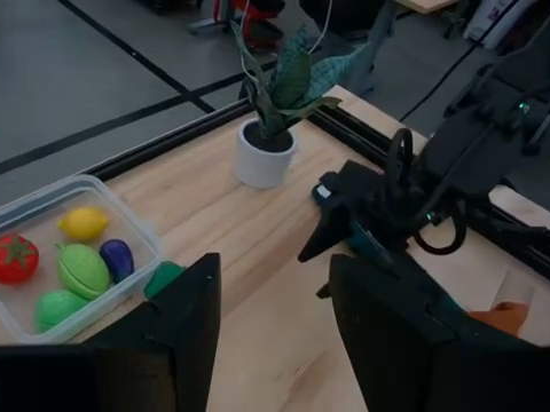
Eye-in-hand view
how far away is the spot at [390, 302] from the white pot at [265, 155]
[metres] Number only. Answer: 0.504
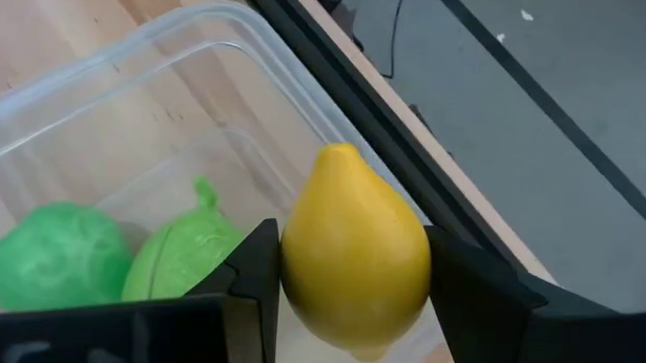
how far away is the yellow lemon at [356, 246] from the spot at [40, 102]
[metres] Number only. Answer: 0.135
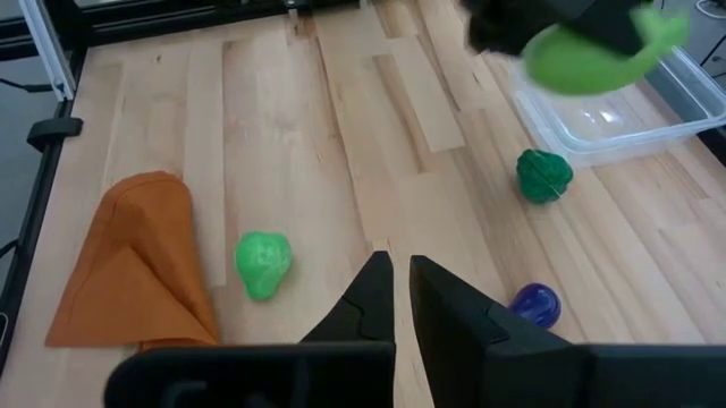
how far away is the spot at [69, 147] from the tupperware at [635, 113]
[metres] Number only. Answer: 0.678
